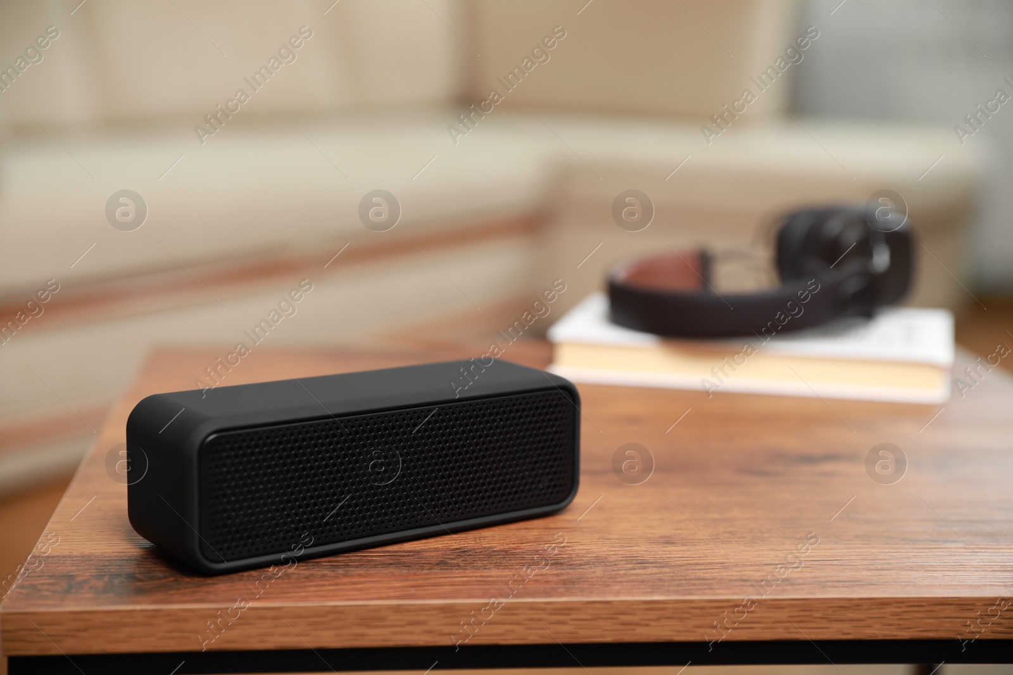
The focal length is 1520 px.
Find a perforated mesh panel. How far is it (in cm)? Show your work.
Position in the image: (384, 472)
Edge pixels: (202, 502), (572, 441)
Size in the image = sqrt((572 - 202)**2 + (502 - 441)**2) = 375 px
True size ~ 14.5 cm
Depth = focal length * true size / size in the image = 1520 * 14.5 / 375 = 58.8 cm
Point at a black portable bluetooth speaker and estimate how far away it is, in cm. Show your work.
Position in the image: (349, 460)
Edge pixels: (130, 487), (577, 432)
Size in the image = sqrt((577 - 130)**2 + (487 - 432)**2) = 450 px
True size ~ 17.3 cm
Depth = focal length * true size / size in the image = 1520 * 17.3 / 450 = 58.4 cm
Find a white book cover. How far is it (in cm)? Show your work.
Position in the image: (813, 341)
Edge pixels: (551, 329), (952, 341)
Size in the image = sqrt((952 - 551)**2 + (341 - 329)**2) = 401 px
True size ~ 22.4 cm
Depth = focal length * true size / size in the image = 1520 * 22.4 / 401 = 84.9 cm
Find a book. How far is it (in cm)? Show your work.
Position in the image: (767, 359)
Edge pixels: (554, 353), (952, 359)
Size in the image = sqrt((952 - 554)**2 + (359 - 353)**2) = 398 px
True size ~ 21.7 cm
Depth = focal length * true size / size in the image = 1520 * 21.7 / 398 = 82.9 cm
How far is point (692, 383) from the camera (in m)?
0.825
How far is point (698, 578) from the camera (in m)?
0.586
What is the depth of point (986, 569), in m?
0.600
